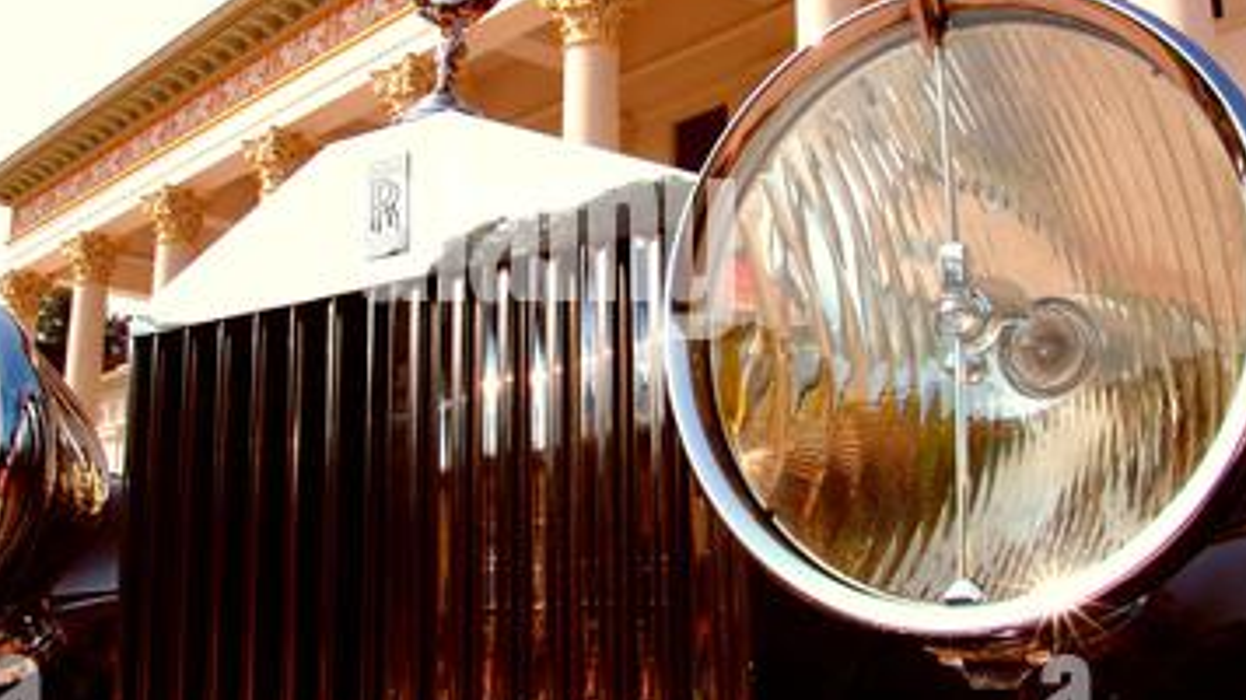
**Question:** Please report the distance between the lens and the chrome trim located at (1240, 411). In millimeters, please. Spell it out.
**Answer:** nine hundred forty millimetres

